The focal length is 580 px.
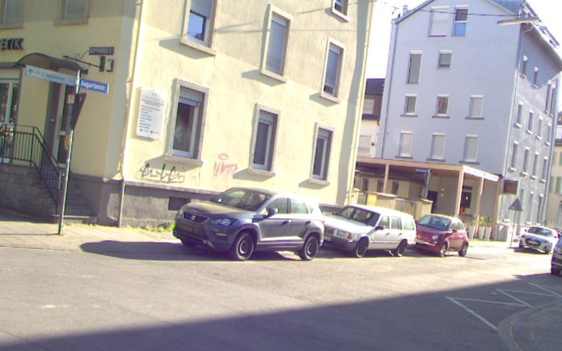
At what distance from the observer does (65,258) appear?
32.4 feet

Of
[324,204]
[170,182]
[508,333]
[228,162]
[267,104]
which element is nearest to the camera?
[508,333]

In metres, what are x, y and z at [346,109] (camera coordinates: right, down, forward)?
(2.52, -2.39, 22.02)

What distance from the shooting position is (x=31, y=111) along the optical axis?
15587 mm

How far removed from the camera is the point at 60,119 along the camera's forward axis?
15.2 meters

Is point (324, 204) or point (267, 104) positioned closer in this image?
point (267, 104)

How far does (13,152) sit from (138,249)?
6.07 meters

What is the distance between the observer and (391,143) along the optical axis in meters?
41.8

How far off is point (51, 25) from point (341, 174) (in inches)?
450

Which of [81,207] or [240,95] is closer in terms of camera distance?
[81,207]

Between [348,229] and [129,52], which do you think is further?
[348,229]

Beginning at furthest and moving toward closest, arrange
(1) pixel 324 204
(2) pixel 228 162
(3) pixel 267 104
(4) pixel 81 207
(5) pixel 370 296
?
(1) pixel 324 204, (3) pixel 267 104, (2) pixel 228 162, (4) pixel 81 207, (5) pixel 370 296

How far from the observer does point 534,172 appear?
4392cm

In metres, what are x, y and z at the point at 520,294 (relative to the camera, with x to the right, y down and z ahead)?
(5.74, 2.74, 13.62)

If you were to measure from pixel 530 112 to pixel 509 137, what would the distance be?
15.3ft

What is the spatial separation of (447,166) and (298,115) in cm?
2254

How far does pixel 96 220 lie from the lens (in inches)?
540

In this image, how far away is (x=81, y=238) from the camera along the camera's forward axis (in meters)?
12.0

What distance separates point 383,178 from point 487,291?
25.6 metres

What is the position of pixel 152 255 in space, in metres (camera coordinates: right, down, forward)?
(-2.63, 1.58, 11.84)

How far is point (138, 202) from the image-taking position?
14.6 metres

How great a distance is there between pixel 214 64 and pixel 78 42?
11.9 feet

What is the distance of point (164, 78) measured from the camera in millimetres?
15070
